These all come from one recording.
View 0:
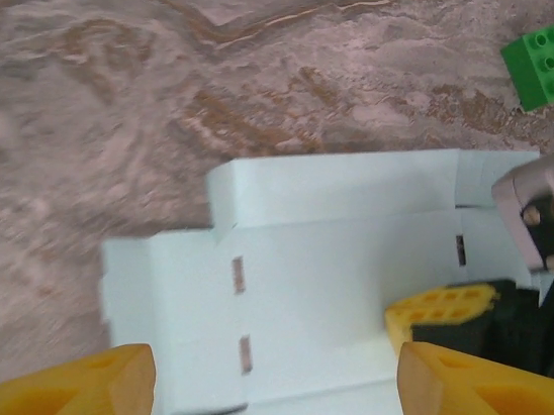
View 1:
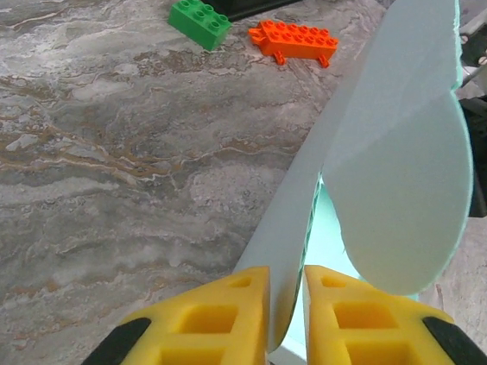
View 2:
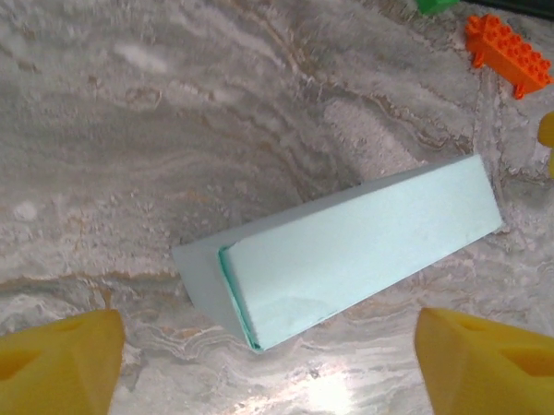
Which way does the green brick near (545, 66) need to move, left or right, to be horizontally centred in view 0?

left

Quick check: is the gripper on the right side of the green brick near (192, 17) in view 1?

yes

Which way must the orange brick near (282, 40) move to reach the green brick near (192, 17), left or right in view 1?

left

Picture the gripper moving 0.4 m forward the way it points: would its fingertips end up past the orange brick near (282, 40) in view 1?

yes

